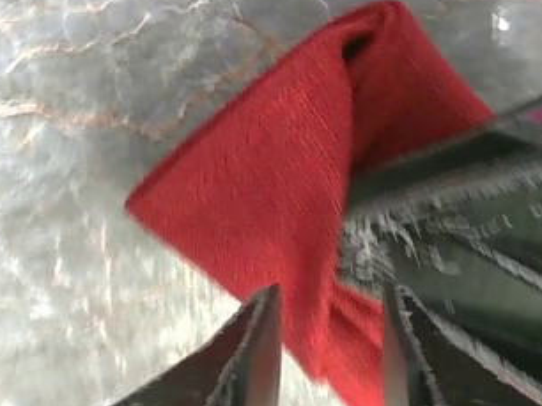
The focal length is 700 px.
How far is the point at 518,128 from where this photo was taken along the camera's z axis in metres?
0.148

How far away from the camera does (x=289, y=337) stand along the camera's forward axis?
182 mm

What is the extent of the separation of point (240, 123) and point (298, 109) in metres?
0.014

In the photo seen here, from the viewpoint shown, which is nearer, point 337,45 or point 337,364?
point 337,45

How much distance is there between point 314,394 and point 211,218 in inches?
3.50

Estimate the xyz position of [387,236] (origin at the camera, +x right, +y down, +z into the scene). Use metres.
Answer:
(0.026, 0.008, 0.155)

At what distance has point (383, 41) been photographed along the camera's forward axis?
16.9 cm

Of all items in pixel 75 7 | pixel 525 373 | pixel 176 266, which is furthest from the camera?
pixel 176 266

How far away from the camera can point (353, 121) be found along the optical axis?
0.172m

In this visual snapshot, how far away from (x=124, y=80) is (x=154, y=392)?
4.09 inches

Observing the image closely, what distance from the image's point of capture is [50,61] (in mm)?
172

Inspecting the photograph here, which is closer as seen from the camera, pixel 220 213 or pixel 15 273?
pixel 220 213

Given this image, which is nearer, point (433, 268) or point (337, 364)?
point (433, 268)

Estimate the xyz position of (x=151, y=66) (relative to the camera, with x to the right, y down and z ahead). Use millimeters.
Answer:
(-30, -34, 179)

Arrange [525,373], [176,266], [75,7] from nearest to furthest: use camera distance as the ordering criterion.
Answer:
[525,373]
[75,7]
[176,266]

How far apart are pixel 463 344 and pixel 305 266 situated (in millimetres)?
40

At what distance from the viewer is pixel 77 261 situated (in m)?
0.189

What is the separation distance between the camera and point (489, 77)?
0.208 m

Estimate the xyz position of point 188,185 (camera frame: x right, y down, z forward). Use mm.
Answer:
(-19, -4, 164)

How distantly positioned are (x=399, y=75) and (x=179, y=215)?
0.208ft

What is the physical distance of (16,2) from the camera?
0.544 ft

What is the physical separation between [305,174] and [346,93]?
2.2cm

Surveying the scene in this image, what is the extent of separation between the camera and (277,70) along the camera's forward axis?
0.528 feet
